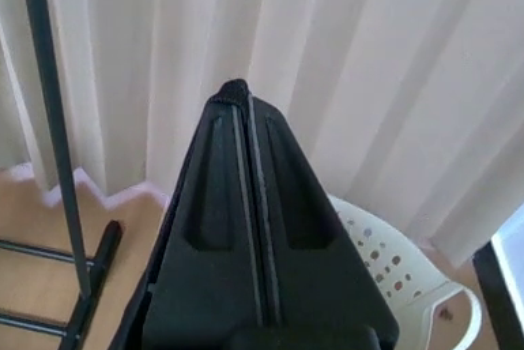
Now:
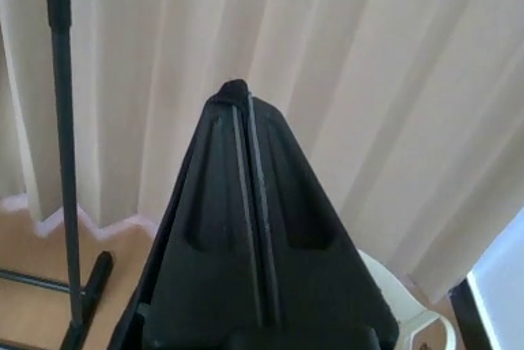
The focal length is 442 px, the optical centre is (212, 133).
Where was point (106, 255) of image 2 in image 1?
[115, 224]
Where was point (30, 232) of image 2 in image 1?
[38, 202]
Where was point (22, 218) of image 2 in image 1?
[29, 188]
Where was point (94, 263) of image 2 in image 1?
[102, 233]
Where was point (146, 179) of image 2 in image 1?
[151, 146]
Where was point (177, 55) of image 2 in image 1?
[177, 12]
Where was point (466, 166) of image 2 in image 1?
[494, 125]
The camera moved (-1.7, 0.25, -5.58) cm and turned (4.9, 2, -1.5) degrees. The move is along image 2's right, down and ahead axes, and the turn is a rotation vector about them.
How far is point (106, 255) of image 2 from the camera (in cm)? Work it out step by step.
Match in image 1: (115, 224)
Lens distortion: small
Corrected for the turn = (115, 224) rotated by (-4.9, -2, 1.5) degrees = (93, 262)
Disparity in x = 93 - 106 = -13 px
Pixels from centre = 93 - 212 = -119 px
Depth = (focal length × move right - pixels from centre × move ahead) / disparity = (442 × (-1.7) - (-119) × (-5.58)) / (-13) = (-751.4 - 664.02) / (-13) = -1415.42 / (-13) = 108.9 cm
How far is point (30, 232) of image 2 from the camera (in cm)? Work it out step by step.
Match in image 1: (38, 202)
Lens distortion: small
Corrected for the turn = (38, 202) rotated by (-4.9, -2, 1.5) degrees = (14, 238)
Disparity in x = 14 - 30 = -16 px
Pixels from centre = 14 - 212 = -198 px
Depth = (focal length × move right - pixels from centre × move ahead) / disparity = (442 × (-1.7) - (-198) × (-5.58)) / (-16) = (-751.4 - 1104.84) / (-16) = -1856.24 / (-16) = 116.0 cm
